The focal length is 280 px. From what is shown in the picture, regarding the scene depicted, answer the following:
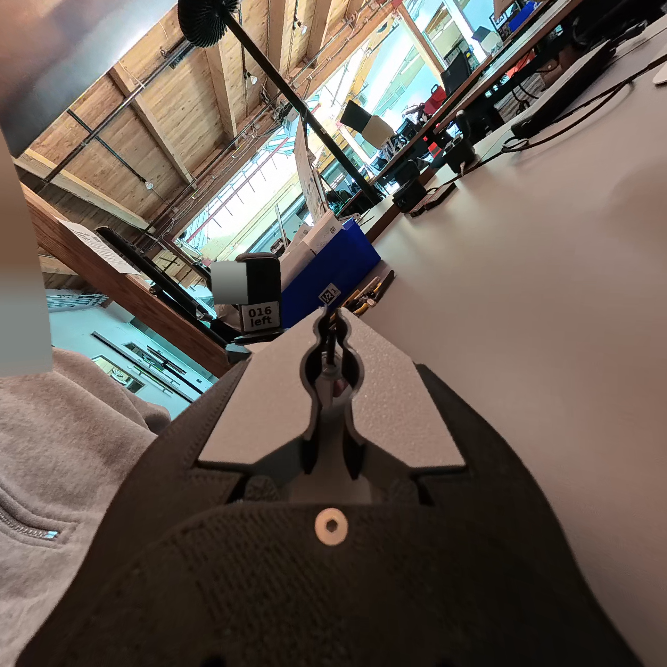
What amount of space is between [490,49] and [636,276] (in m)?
7.405

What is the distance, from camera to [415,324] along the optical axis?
28.8cm

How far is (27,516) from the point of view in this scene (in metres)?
0.193

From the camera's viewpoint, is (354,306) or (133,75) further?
(133,75)

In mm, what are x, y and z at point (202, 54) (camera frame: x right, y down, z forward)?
(-1717, -3649, 3654)

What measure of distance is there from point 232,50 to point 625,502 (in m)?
5.697

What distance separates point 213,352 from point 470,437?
199.7 cm

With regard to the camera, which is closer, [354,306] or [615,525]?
[615,525]

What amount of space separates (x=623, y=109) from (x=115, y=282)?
7.010 feet

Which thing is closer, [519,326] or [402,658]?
[402,658]

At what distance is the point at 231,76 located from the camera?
13.973 ft

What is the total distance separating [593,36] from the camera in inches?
47.43

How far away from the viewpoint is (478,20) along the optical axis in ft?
15.971

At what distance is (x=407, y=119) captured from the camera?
14.729 ft

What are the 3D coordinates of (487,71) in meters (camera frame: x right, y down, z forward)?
(1.072, -1.830, 1.951)

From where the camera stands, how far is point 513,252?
24.7cm

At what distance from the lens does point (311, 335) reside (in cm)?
10.8

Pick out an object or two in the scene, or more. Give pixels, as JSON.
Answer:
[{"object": "thin black axle", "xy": [329, 346]}]
